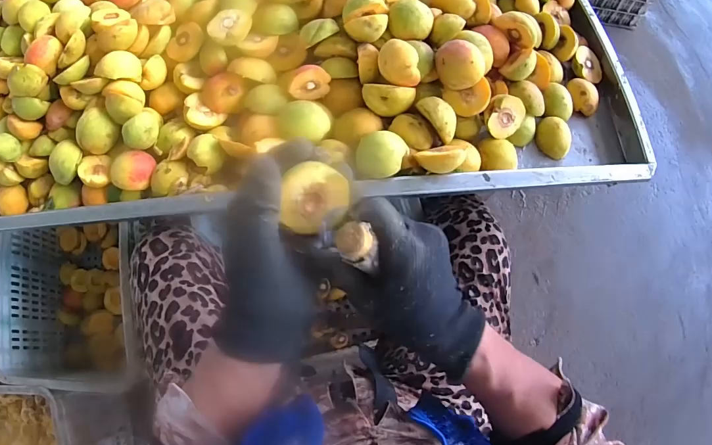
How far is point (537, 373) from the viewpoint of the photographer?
0.299m

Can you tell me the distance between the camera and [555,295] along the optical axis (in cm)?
88.6

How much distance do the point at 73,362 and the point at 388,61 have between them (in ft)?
3.091

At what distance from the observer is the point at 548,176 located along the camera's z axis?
47.3 centimetres

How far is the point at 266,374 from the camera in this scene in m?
0.301

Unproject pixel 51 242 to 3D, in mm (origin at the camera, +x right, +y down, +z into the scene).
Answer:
(-739, 50, 786)

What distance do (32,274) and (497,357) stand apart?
929mm

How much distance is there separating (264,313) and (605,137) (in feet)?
1.957

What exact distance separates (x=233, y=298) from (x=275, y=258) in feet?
0.144

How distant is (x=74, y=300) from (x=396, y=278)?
890 millimetres

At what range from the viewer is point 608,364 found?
2.751 ft

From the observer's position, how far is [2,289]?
58.2 cm

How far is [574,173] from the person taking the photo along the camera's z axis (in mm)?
480

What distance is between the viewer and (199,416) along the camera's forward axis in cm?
27.7

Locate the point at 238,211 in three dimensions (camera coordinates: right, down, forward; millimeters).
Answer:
(-84, -8, 282)

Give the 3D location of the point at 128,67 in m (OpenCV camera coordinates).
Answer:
(-0.293, -0.210, 0.445)

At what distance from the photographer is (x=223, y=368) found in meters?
0.286
